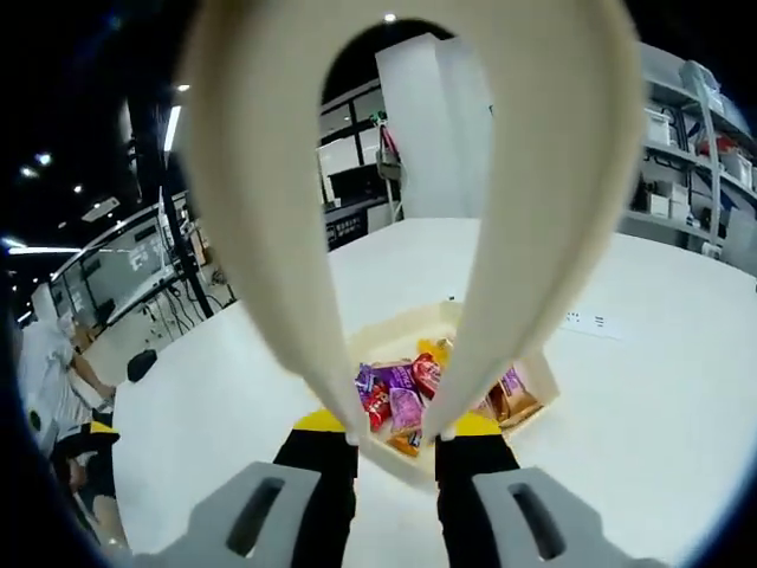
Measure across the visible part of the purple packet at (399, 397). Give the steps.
Physical span ≈ 2.4 cm
Endpoints: (389, 401), (418, 392)
Span in pixels = √((418 - 389)² + (401 - 392)²) = 30 px
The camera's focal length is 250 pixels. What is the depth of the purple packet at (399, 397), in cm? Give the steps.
Depth = focal length · physical span / span in pixels = 250 · 2.4 / 30 = 20.0 cm
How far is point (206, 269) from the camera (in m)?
3.419
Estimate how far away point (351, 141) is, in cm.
316.2
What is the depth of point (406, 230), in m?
0.857
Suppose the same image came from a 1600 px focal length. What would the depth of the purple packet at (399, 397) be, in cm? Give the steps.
Depth = focal length · physical span / span in pixels = 1600 · 2.4 / 30 = 128.0 cm
